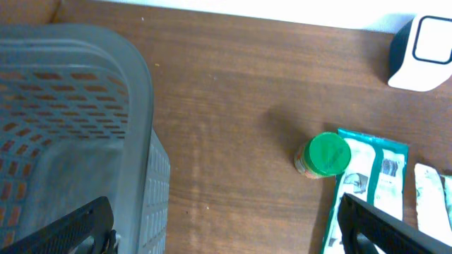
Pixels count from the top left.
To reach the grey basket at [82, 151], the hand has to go left.
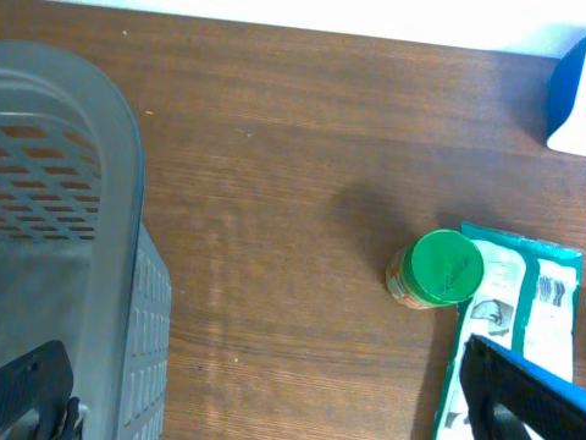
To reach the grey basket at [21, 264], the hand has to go left.
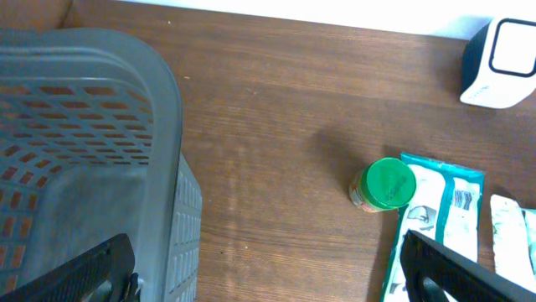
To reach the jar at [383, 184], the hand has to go right.
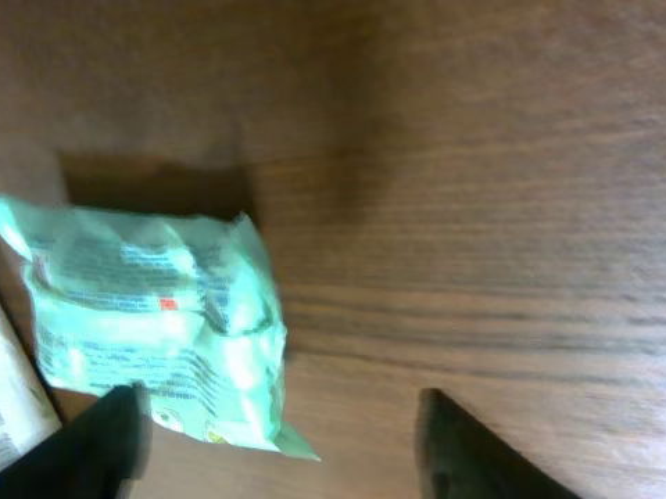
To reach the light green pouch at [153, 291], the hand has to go left.
